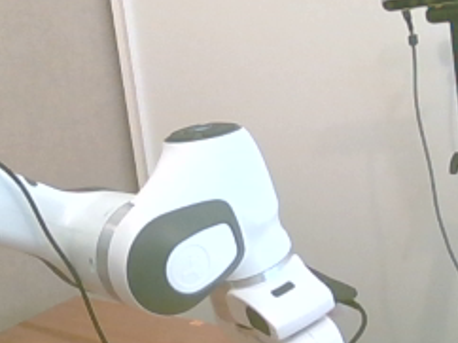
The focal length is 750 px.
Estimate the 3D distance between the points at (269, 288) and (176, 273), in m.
0.106
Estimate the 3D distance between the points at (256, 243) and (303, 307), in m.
0.067
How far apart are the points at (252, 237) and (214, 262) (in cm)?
5.7
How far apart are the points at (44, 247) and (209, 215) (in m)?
0.157
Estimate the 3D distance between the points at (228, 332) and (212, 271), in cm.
20.6
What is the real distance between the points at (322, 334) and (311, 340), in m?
0.011
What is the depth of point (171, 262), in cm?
57.6
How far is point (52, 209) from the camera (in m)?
0.651
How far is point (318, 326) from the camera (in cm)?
63.5
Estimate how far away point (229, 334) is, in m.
0.784
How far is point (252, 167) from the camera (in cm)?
62.8
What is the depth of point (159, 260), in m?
0.572
